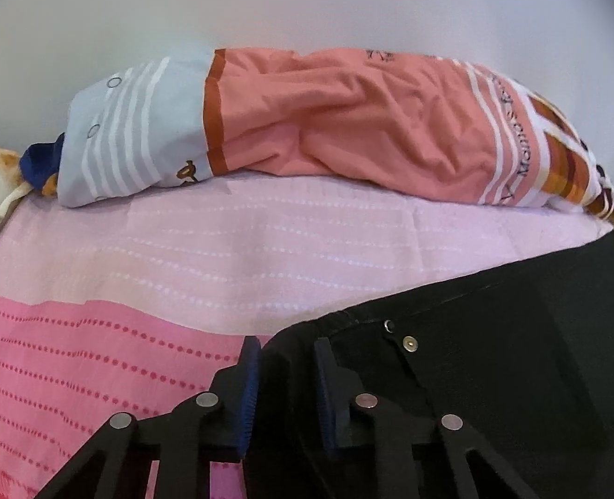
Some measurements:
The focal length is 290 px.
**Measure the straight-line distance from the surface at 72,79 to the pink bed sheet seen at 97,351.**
38.9 cm

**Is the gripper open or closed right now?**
The gripper is open, with a gap between its fingers.

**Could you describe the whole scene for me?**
A black garment with small metal buttons or rivets lies on a pink sheet with dotted lines. Behind it, a long bolster-like bundle in pale blue, salmon and brown rests against a plain pale wall. Two dark gripper fingers reach in from the bottom of the view.

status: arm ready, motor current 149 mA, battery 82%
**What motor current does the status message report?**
149 mA

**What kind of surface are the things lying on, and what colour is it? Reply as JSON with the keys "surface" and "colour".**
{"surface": "fabric sheet", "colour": "pink"}

